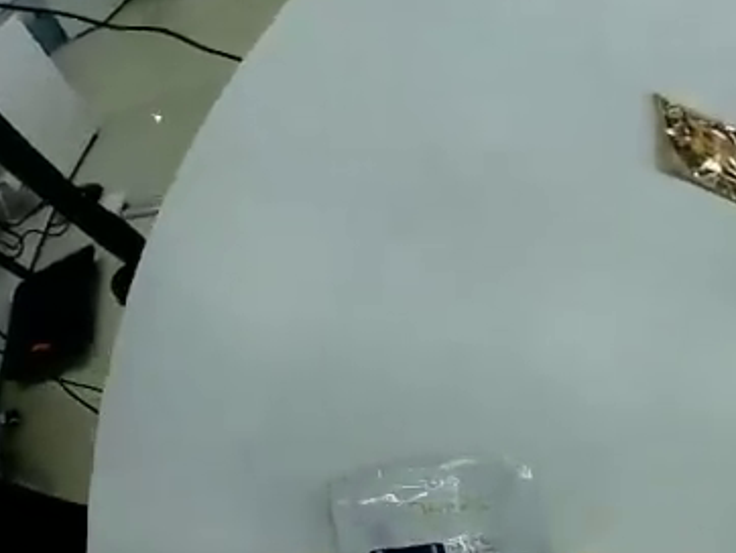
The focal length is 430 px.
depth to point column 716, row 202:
14.9 cm.
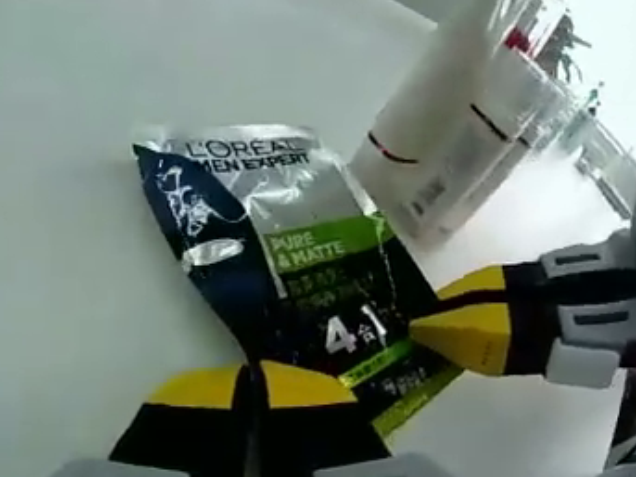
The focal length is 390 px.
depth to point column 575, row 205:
57.9 cm.
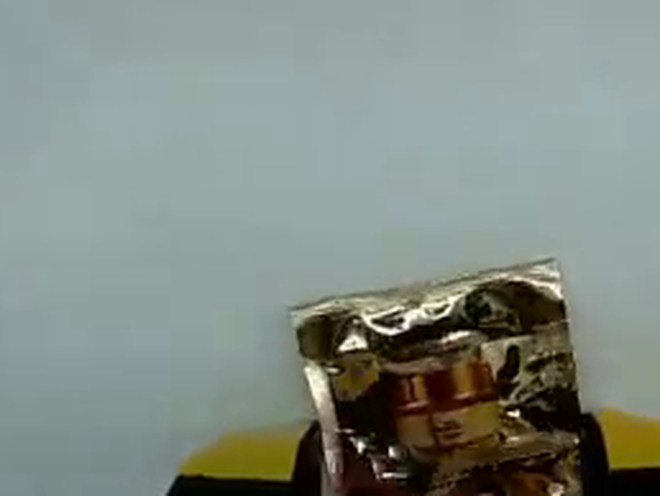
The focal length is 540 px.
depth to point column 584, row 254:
11.7 cm.
